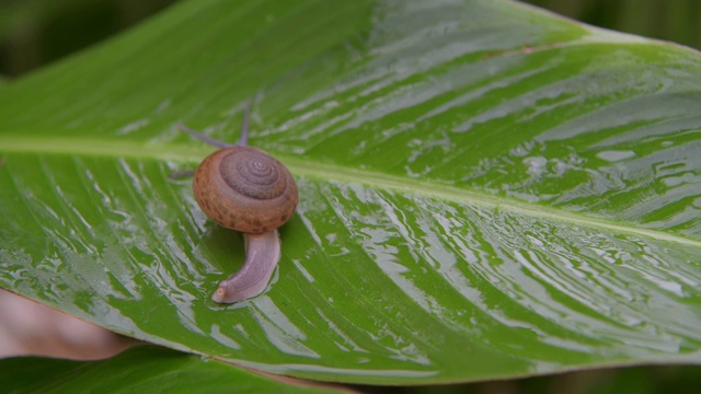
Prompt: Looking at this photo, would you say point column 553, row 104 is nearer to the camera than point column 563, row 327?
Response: nope

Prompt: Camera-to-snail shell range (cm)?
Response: It's roughly 20.0 cm from the lens.

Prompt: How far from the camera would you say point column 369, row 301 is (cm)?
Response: 18.9 cm from the camera.

